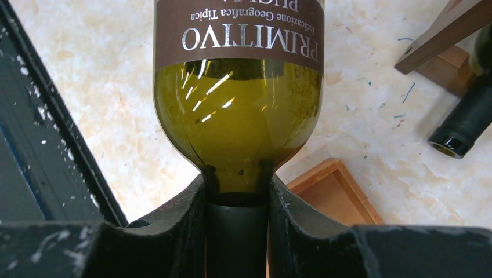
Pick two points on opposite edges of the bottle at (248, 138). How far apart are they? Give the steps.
Actual span ≈ 6.3 cm
Opposite edges: (168, 138), (307, 138)
Apparent span = 307 - 168 = 139 px
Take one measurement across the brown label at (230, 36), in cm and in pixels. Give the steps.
Actual span ≈ 7.4 cm
Opposite edges: (155, 36), (323, 36)
Apparent span = 323 - 155 = 168 px
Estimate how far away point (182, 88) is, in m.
0.099
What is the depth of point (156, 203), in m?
0.281
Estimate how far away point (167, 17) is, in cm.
10.3
